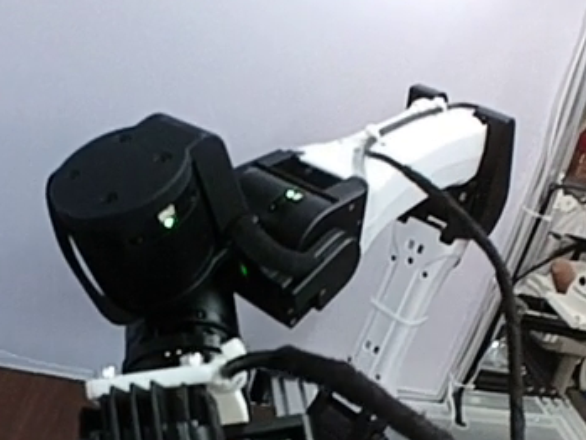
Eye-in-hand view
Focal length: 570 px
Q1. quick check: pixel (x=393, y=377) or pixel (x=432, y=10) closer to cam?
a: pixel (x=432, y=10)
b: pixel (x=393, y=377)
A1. b

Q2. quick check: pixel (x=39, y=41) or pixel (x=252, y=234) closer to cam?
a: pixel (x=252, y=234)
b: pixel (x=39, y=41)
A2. a

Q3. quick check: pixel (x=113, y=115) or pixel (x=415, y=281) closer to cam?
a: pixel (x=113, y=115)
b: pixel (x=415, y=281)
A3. b

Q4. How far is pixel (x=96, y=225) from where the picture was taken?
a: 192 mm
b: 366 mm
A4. a

